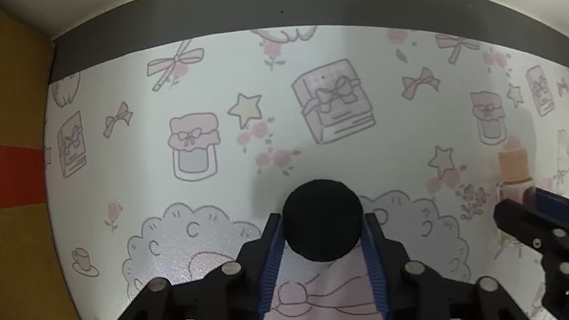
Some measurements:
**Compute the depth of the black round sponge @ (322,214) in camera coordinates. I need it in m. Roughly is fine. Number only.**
0.12

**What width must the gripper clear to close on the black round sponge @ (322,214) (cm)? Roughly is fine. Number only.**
4

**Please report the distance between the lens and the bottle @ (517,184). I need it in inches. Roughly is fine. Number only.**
5

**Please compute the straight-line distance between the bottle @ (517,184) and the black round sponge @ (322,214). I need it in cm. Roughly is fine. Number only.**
12

